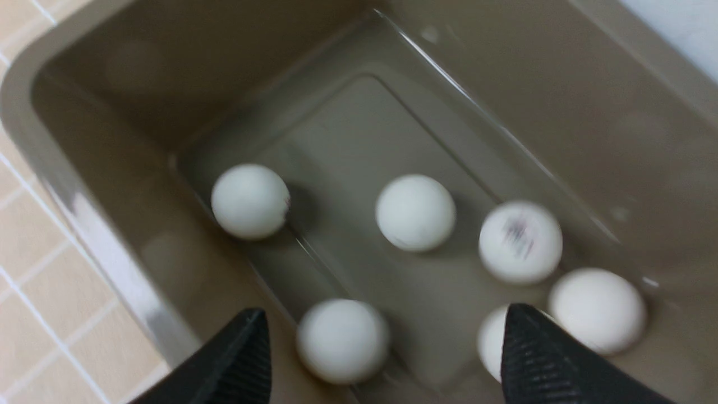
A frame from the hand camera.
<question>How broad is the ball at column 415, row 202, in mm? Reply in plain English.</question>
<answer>In reality, the ball at column 415, row 202 is 41 mm wide.</answer>
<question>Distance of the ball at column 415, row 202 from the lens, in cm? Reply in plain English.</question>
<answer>The camera sees the ball at column 415, row 202 at a depth of 24.7 cm.</answer>
